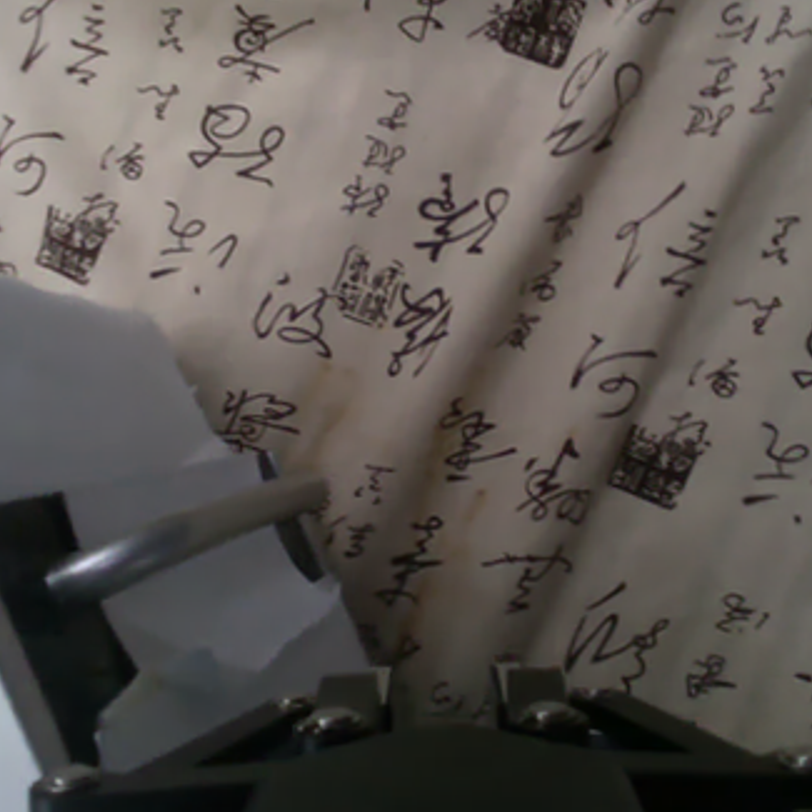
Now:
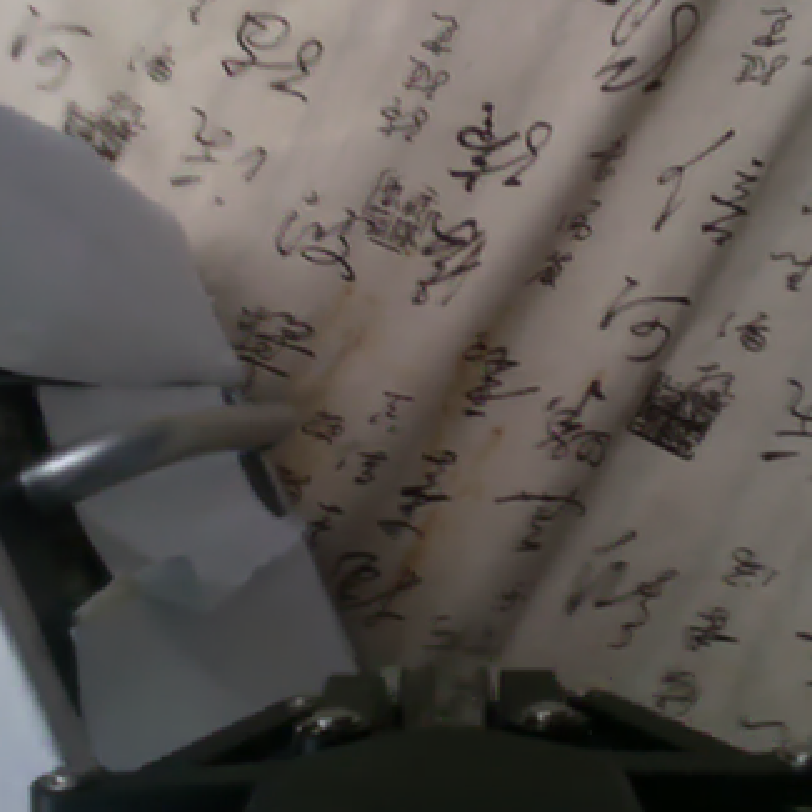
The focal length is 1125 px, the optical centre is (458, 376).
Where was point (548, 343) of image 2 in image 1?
[523, 403]
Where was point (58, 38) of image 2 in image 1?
[32, 144]
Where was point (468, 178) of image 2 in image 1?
[432, 248]
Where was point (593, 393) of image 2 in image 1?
[567, 452]
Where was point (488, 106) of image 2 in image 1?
[446, 176]
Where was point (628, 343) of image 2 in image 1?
[598, 400]
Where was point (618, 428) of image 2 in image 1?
[598, 483]
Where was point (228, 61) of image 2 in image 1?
[195, 153]
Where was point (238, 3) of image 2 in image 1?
[200, 96]
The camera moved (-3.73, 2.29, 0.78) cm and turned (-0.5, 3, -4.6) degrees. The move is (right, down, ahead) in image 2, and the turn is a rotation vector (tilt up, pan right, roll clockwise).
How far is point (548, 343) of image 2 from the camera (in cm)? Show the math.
In image 1: (523, 403)
Lens distortion: small
Corrected for the turn = (523, 403) rotated by (0.5, -3, 4.6) degrees = (462, 396)
Disparity in x = 462 - 548 = -86 px
Pixels from centre = 462 - 458 = 4 px
Depth = (focal length * move right - pixels from centre * move ahead) / disparity = (1125 * (-3.73) - 4 * 0.78) / (-86) = (-4196.25 - 3.12) / (-86) = -4199.37 / (-86) = 48.8 cm
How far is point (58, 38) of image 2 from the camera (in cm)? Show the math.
In image 1: (32, 144)
Lens distortion: small
Corrected for the turn = (32, 144) rotated by (0.5, -3, 4.6) degrees = (-17, 92)
Disparity in x = -17 - 58 = -75 px
Pixels from centre = -17 - 458 = -475 px
Depth = (focal length * move right - pixels from centre * move ahead) / disparity = (1125 * (-3.73) - (-475) * 0.78) / (-75) = (-4196.25 - (-370.5)) / (-75) = -3825.75 / (-75) = 51.0 cm
